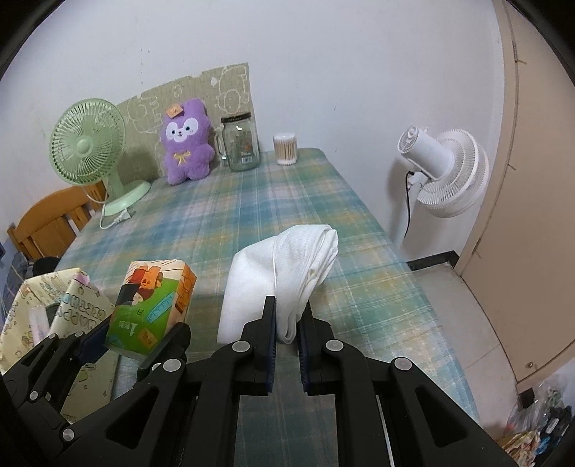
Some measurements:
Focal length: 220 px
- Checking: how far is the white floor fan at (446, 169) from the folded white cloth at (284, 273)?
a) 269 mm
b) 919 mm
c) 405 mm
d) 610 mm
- d)
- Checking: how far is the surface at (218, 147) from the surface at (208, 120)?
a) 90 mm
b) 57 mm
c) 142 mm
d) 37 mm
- a)
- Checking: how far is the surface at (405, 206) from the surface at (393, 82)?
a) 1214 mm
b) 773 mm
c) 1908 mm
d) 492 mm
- d)
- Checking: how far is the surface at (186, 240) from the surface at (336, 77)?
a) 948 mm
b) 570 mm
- b)
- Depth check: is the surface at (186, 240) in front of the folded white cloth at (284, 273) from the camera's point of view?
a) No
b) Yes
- a)
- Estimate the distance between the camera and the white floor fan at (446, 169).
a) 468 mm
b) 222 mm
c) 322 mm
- a)
